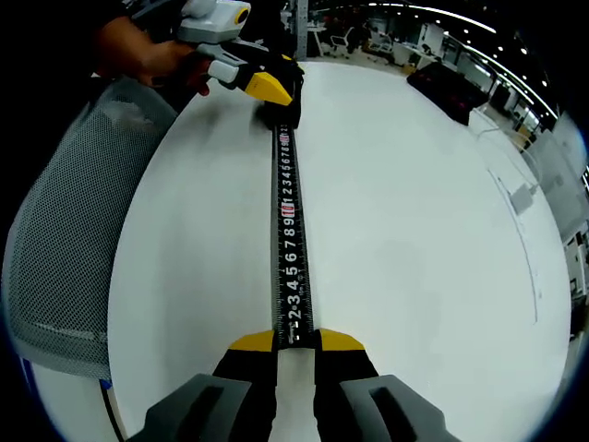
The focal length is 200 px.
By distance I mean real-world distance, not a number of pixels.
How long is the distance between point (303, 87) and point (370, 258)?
333 millimetres

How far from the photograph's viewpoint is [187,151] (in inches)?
8.68

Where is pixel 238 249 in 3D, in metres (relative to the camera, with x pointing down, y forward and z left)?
(0.023, 0.152, 0.045)

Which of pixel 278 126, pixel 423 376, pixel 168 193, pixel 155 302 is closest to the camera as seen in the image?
pixel 423 376

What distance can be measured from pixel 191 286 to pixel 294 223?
98mm

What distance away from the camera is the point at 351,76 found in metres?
0.353

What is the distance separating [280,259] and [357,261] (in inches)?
2.47

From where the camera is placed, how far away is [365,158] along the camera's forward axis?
0.202 metres

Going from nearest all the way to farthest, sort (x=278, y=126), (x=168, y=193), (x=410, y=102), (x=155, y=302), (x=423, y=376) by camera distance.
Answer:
(x=423, y=376) < (x=155, y=302) < (x=168, y=193) < (x=278, y=126) < (x=410, y=102)

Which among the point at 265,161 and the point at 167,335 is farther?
the point at 265,161

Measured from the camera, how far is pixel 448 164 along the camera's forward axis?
8.06 inches

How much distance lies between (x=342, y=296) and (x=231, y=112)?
29.9 cm

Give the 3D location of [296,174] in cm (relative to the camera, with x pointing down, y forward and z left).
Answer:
(-4.2, 17.7, -0.2)

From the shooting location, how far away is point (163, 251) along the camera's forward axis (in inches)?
5.99

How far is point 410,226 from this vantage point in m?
0.160

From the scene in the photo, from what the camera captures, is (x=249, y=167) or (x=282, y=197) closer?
(x=282, y=197)

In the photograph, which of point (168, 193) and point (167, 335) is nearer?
point (167, 335)

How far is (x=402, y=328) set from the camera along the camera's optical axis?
11.8 centimetres

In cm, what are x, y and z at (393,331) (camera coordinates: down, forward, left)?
(8.3, 11.7, -7.6)

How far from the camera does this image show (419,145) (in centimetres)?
22.0

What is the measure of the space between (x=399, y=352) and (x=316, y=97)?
0.358 metres

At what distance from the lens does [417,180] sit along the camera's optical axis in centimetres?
18.8

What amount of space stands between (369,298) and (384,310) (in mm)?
16
